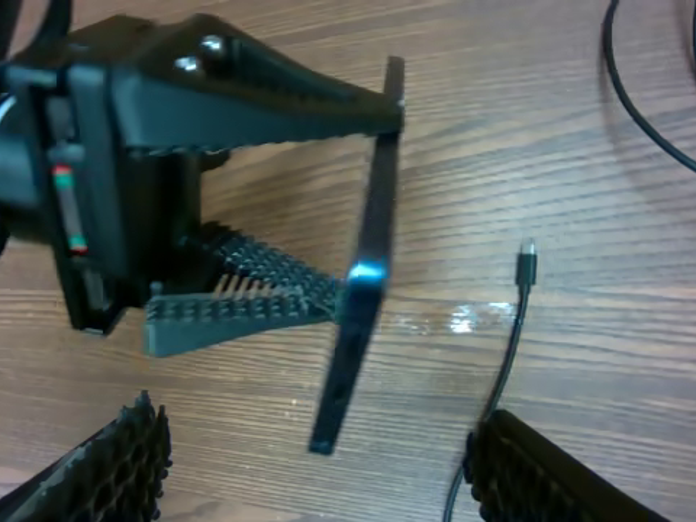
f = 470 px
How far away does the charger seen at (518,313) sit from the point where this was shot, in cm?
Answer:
~31.1 centimetres.
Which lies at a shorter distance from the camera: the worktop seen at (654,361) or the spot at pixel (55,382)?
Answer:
The worktop seen at (654,361).
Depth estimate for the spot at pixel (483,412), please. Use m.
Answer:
~0.313 metres.
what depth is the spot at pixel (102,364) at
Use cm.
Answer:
~39.8 centimetres.
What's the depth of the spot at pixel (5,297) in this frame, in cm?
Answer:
~43.8 centimetres.
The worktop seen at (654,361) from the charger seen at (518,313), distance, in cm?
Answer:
~8.2 centimetres.
